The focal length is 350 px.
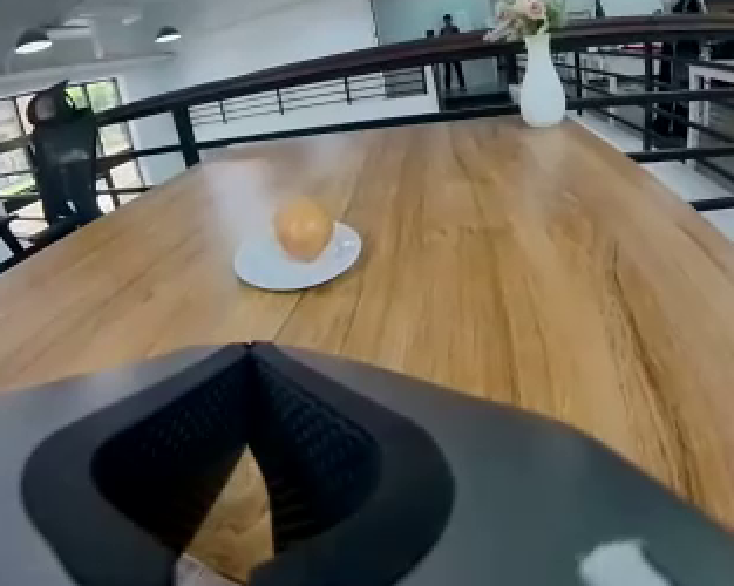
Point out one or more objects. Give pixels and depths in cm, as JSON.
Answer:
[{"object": "plate", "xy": [263, 270], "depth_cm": 39.8}, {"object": "food", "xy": [303, 228], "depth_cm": 37.6}]

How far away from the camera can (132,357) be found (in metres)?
0.30

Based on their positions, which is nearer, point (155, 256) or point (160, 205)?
point (155, 256)

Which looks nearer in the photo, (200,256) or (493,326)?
(493,326)

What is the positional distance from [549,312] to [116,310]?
437 millimetres

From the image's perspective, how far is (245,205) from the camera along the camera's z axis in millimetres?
582

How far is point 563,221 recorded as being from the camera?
0.43 metres

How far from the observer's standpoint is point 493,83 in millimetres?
5733

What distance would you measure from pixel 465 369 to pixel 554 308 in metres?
0.10

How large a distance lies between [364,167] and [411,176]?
0.12 metres

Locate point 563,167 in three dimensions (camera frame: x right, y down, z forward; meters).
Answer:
(0.329, -0.178, 0.553)

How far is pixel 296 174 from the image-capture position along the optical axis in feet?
2.26

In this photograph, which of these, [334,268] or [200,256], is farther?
[200,256]

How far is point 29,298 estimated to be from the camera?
35.9cm

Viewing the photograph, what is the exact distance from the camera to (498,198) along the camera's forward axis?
500 millimetres

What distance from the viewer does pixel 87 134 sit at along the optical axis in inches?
39.03

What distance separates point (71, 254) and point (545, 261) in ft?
2.22

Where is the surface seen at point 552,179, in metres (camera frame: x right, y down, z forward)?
(0.289, -0.153, 0.526)
